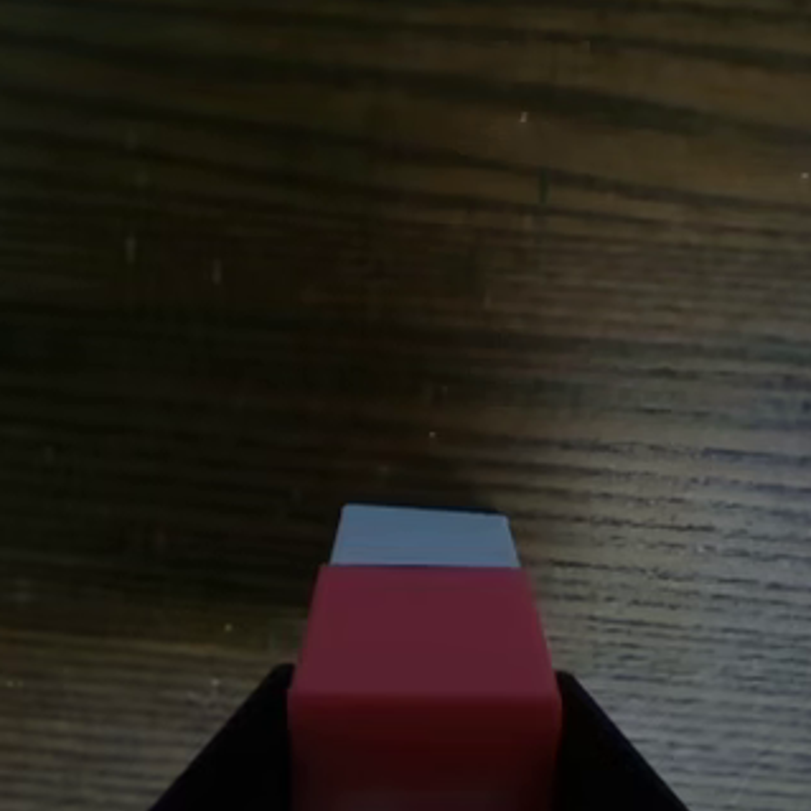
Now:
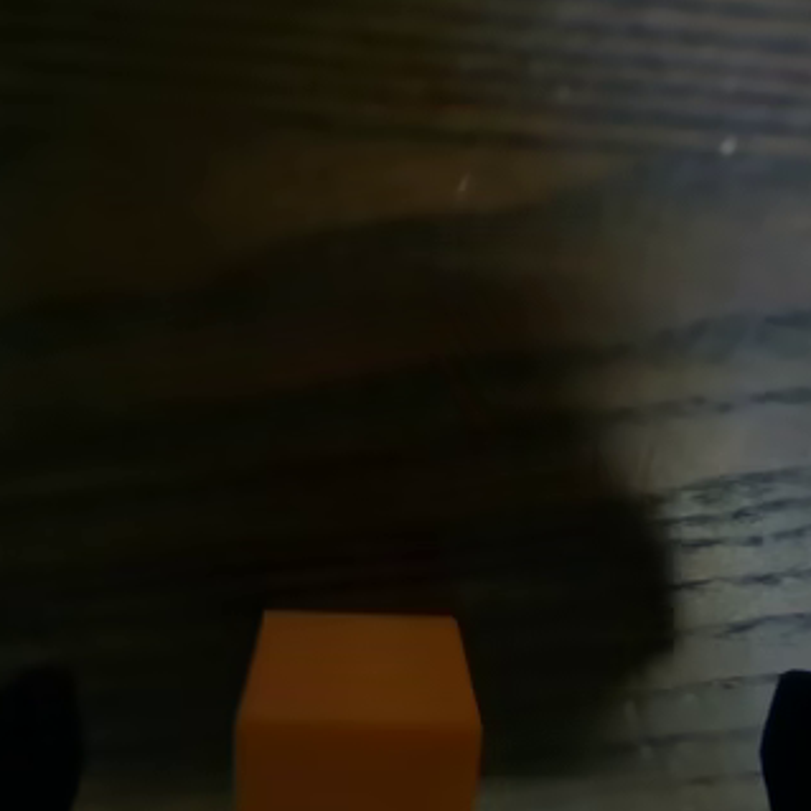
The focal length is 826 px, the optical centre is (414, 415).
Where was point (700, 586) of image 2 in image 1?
out of view
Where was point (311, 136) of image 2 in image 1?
out of view
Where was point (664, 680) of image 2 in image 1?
out of view
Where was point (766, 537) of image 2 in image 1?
out of view
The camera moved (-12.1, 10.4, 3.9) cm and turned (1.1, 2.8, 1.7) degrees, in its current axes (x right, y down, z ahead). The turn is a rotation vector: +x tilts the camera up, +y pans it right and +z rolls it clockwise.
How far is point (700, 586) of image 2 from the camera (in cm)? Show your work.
In image 1: out of view, so can't triangulate
Estimated depth ~ 11.0 cm
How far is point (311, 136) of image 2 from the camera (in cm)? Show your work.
In image 1: out of view, so can't triangulate
Estimated depth ~ 9.5 cm
